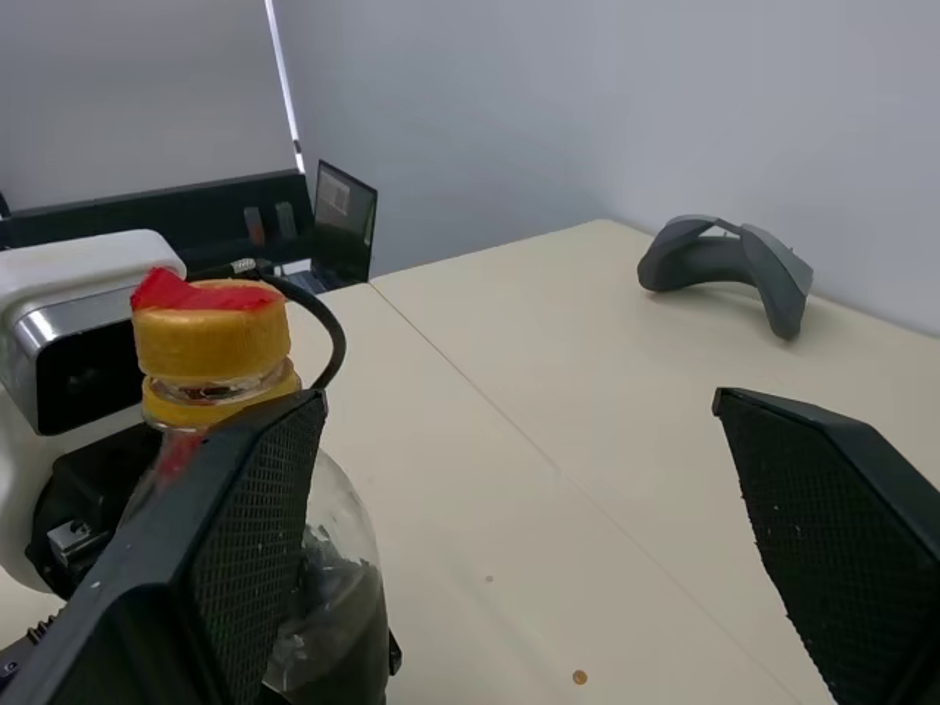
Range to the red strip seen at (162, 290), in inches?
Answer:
Approximately 4.3 inches.
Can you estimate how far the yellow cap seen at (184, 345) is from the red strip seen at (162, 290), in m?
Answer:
Approximately 0.015 meters.
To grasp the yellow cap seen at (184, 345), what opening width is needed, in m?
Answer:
Approximately 0.013 meters.
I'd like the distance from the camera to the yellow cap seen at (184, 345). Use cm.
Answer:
Approximately 10.1 centimeters.
